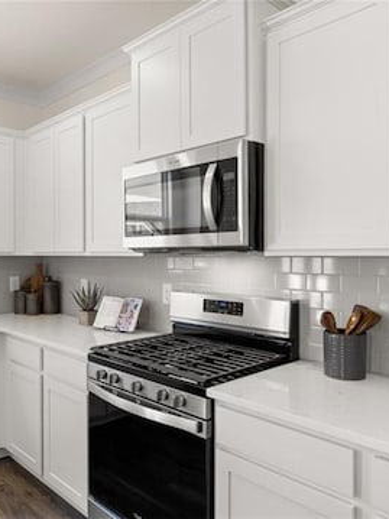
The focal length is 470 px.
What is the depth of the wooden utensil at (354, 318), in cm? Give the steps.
Endpoints: (360, 305), (347, 335)
Real span ≈ 12.7 cm
Apparent span = √((360 - 347)² + (335 - 305)²) = 33 px
Distance = focal length · real span / apparent span = 470 · 12.7 / 33 = 180.9 cm
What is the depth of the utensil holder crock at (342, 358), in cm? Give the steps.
Endpoints: (343, 329), (343, 380)
Real span ≈ 19.1 cm
Apparent span = 380 - 329 = 51 px
Distance = focal length · real span / apparent span = 470 · 19.1 / 51 = 176.0 cm
